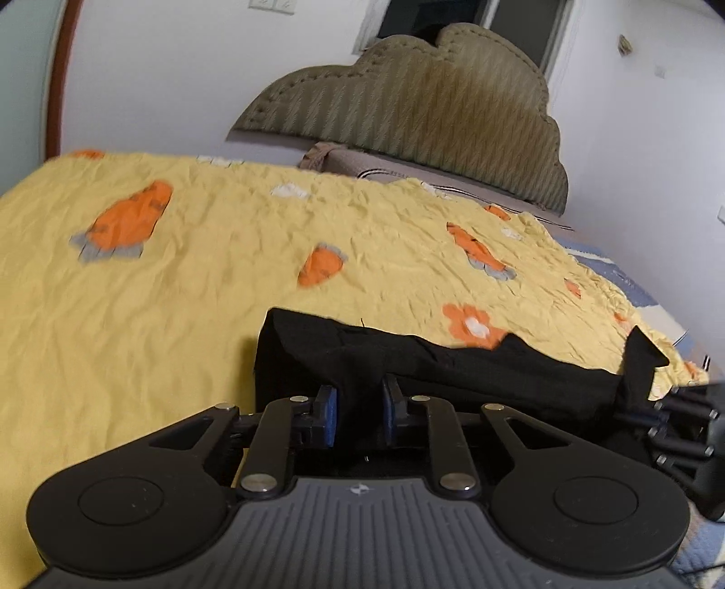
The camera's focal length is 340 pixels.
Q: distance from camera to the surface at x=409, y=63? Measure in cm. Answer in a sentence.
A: From the lens, the surface at x=409, y=63 is about 109.7 cm away.
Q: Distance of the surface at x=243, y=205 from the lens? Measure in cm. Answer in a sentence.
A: Relative to the camera, the surface at x=243, y=205 sits at a depth of 45.2 cm.
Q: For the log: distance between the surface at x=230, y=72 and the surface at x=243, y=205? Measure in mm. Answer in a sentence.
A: The 3D distance between the surface at x=230, y=72 and the surface at x=243, y=205 comes to 883 mm.
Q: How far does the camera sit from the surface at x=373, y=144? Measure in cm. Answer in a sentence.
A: From the lens, the surface at x=373, y=144 is about 128.5 cm away.
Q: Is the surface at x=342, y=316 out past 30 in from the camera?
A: No.
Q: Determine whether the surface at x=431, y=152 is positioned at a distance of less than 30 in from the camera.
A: No.
